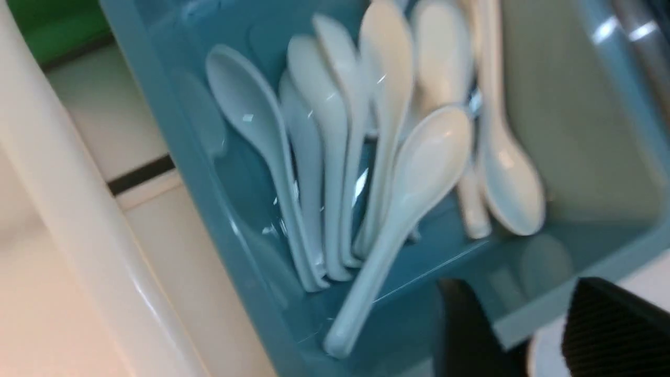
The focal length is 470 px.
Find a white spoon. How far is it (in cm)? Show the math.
Position in the image: (419, 173)
Opposite edges: (327, 352), (461, 106)
Span in the image = √((461 - 327)² + (352 - 106)²) = 280 px
Actual span ≈ 15.1 cm
Distance from the camera = focal length × actual span / span in the image = 470 × 15.1 / 280 = 25.3 cm
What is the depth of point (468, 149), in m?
0.272
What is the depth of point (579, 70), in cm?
26.5
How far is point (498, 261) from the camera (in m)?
0.287
